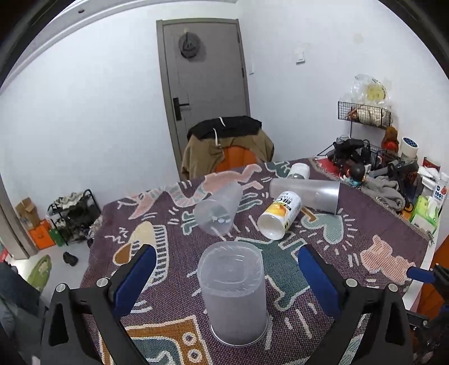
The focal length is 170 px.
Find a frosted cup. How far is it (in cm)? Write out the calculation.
Location: (214, 213)
Endpoints: (212, 194), (232, 224)
Size in the image = sqrt((232 - 212)^2 + (224 - 194)^2) = 36 px
Actual size: about 7.4 cm
Depth = focal length * actual size / size in the image = 170 * 7.4 / 36 = 34.9 cm
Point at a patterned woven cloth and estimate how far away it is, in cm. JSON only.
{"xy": [178, 339], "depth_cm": 17.7}
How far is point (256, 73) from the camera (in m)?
1.379
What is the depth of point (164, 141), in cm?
158.5
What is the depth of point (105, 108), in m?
1.197
